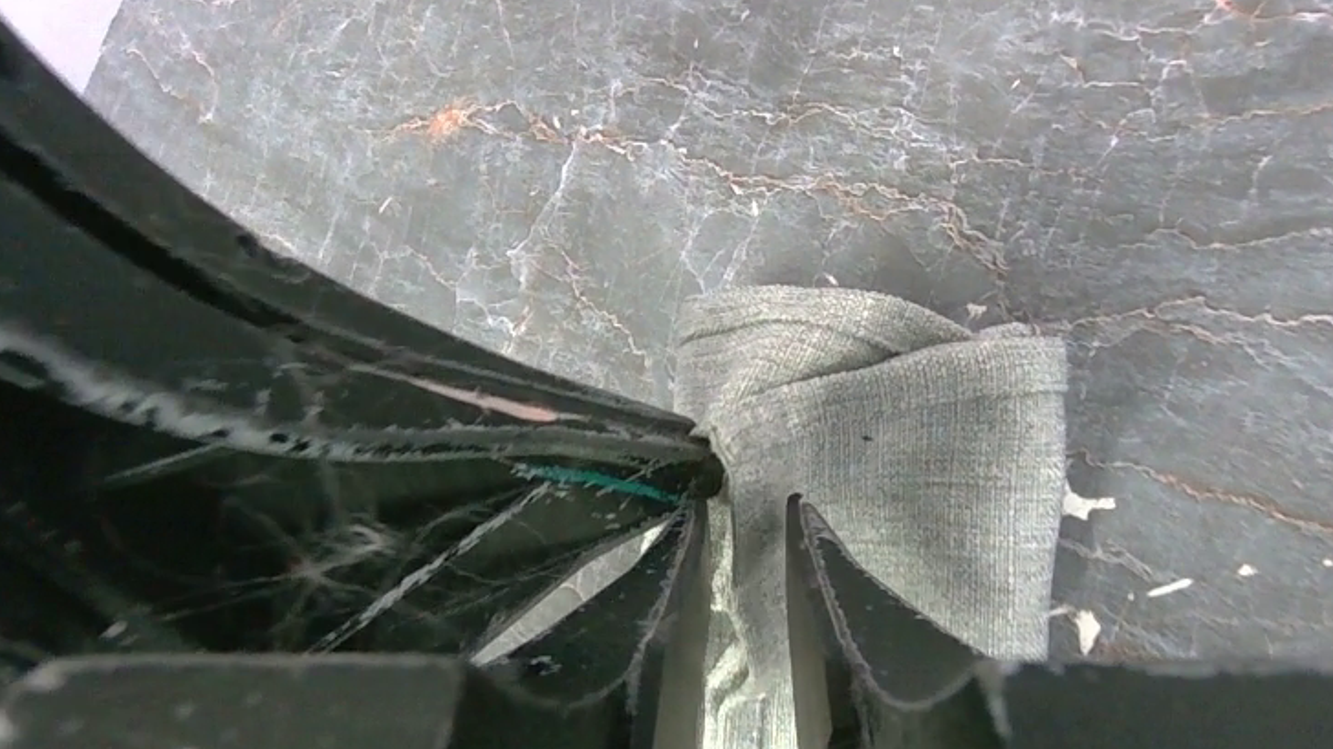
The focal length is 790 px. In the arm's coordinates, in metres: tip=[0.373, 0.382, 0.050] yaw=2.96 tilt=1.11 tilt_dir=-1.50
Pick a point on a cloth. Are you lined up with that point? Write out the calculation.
Cloth: pixel (881, 409)
Where the gripper would land if it went straight down: (770, 520)
Error right in the image ≈ 0.024 m
Error up in the image ≈ 0.021 m
Image right, in the arm's axes = (cos(yaw), sin(yaw)) = (cos(2.96), sin(2.96)) = (-0.984, 0.181)
Image up, in the arm's axes = (-sin(yaw), cos(yaw)) = (-0.181, -0.984)
Move = error right × image right + error up × image up = 0.024 × (-0.984, 0.181) + 0.021 × (-0.181, -0.984) = (-0.027, -0.016) m
Goal = tip + move = (0.373, 0.382) + (-0.027, -0.016) = (0.346, 0.366) m
Distance to move = √((-0.027)² + (-0.016)²) = 0.031 m
Lined up (within 0.02 m)? 0.031 ≥ 0.02, so no
